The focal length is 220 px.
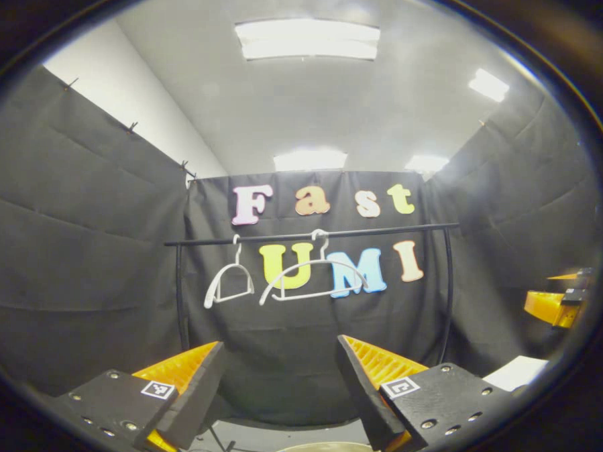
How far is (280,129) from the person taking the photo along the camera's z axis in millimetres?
2708

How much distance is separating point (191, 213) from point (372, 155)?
115.45 inches

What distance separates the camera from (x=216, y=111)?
2.18 metres

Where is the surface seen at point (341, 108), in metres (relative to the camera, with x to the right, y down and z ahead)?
(0.541, -1.650, 2.266)

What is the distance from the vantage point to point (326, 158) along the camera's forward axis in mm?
3318

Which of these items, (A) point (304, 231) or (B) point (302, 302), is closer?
(B) point (302, 302)

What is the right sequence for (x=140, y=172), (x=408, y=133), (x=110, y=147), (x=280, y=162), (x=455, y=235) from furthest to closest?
(x=280, y=162)
(x=408, y=133)
(x=455, y=235)
(x=140, y=172)
(x=110, y=147)

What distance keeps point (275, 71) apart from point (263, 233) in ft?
6.35

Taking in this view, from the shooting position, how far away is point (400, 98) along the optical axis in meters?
1.92

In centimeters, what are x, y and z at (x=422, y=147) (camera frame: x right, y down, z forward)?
(193.2, -138.0, 277.5)

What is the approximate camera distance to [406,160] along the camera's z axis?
319.9 cm

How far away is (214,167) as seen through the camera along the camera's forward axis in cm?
281.0

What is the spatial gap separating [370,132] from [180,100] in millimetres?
2517

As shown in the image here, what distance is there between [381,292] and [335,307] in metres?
0.28

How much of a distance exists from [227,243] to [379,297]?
923mm

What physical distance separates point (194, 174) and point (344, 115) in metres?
2.01

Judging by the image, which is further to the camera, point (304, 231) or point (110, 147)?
point (304, 231)

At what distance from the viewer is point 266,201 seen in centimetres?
146.9

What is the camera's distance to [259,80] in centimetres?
179.8

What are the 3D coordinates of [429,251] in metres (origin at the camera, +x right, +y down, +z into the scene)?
(0.834, 0.172, 1.200)

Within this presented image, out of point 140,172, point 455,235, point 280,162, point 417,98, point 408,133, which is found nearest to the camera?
point 140,172

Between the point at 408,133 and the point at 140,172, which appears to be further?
the point at 408,133

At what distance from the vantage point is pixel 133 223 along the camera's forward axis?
878 mm
